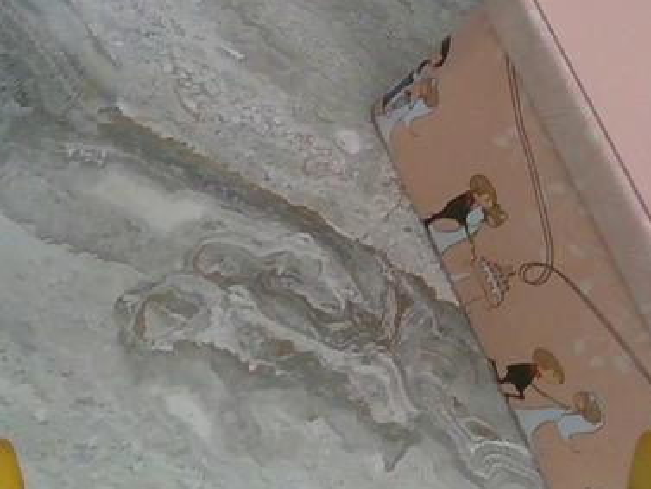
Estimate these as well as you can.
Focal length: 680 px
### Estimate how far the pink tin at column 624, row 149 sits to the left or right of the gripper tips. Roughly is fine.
right by 9 cm

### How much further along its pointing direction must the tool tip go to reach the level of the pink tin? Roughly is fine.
11 cm

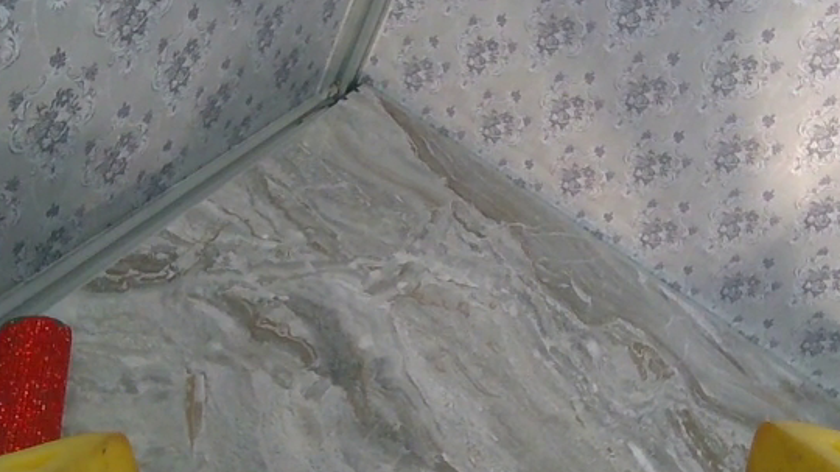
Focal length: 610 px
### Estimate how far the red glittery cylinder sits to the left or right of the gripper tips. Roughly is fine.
left by 22 cm

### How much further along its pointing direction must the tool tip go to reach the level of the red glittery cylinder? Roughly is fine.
18 cm

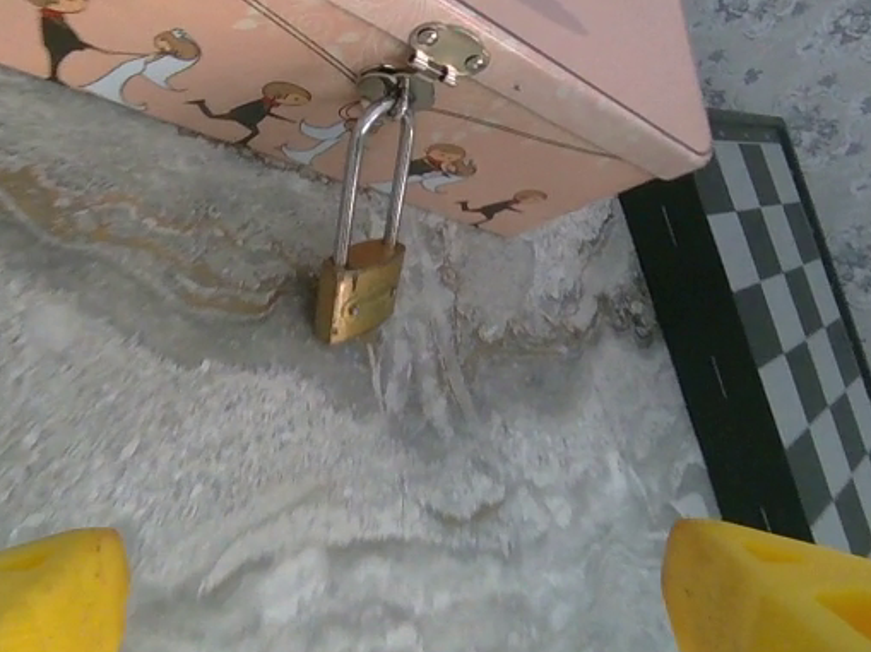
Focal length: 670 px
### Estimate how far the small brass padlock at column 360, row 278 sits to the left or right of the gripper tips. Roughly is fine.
left by 1 cm

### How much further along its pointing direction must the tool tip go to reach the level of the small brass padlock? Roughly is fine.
11 cm

